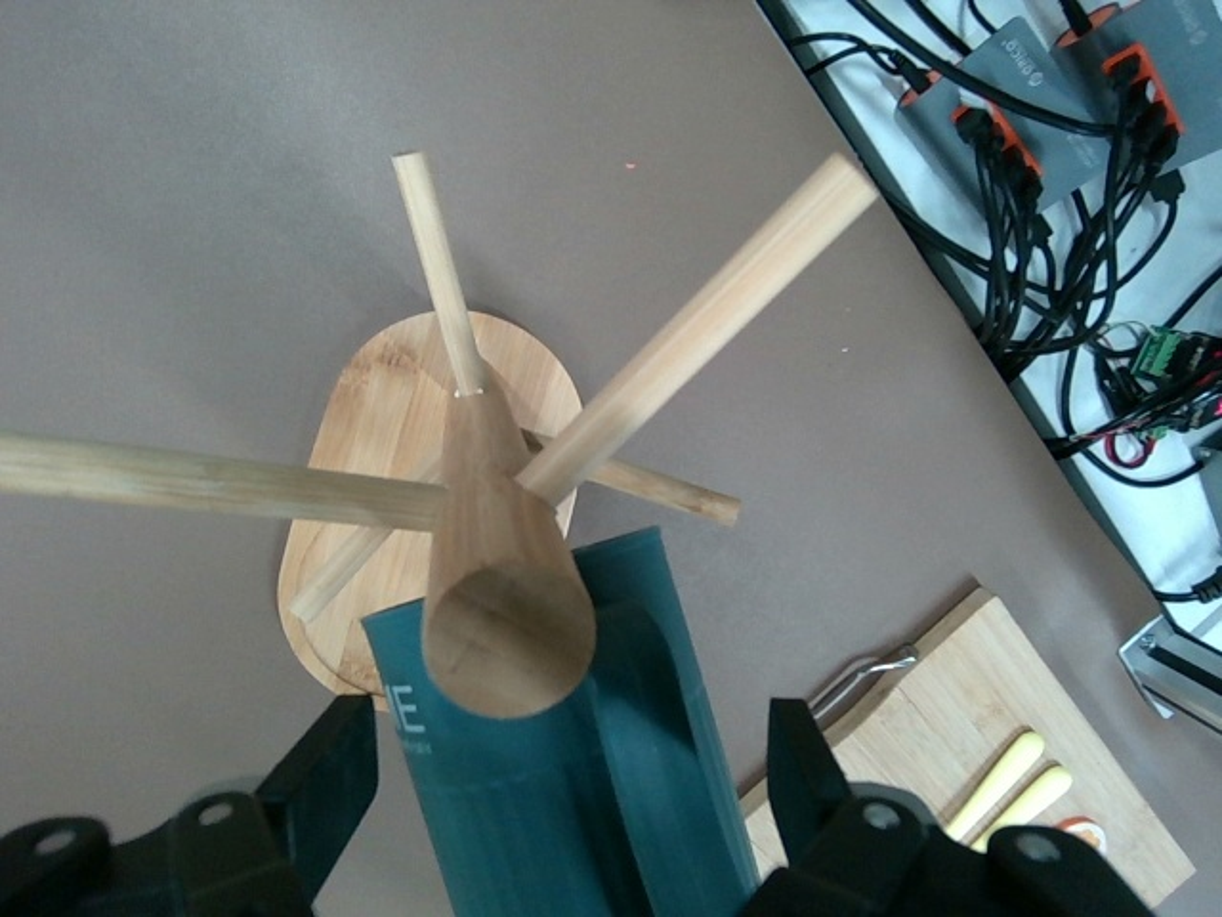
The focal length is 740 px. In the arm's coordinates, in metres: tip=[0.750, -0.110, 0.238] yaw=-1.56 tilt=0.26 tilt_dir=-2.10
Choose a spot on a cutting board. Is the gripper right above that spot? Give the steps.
Cutting board: pixel (930, 726)
Spot straight below the gripper: (570, 746)
Gap right in the picture ≈ 0.266 m
Gap up in the picture ≈ -0.175 m (as if seen from straight overhead; perspective puts the point's pixel above the landing spot)
Picture right, in the arm's axes = (cos(yaw), sin(yaw)) = (cos(-1.56), sin(-1.56)) = (0.011, -1.000)
Picture up, in the arm's axes = (-sin(yaw), cos(yaw)) = (1.000, 0.011)
Move = gap right × picture right + gap up × picture up = 0.266 × (0.011, -1.000) + (-0.175) × (1.000, 0.011) = (-0.172, -0.268) m
Target = tip + move = (0.750, -0.110) + (-0.172, -0.268) = (0.578, -0.378) m
Length of the move = √((-0.172)² + (-0.268)²) = 0.318 m
Lined up (within 0.02 m)? 0.318 ≥ 0.02, so no
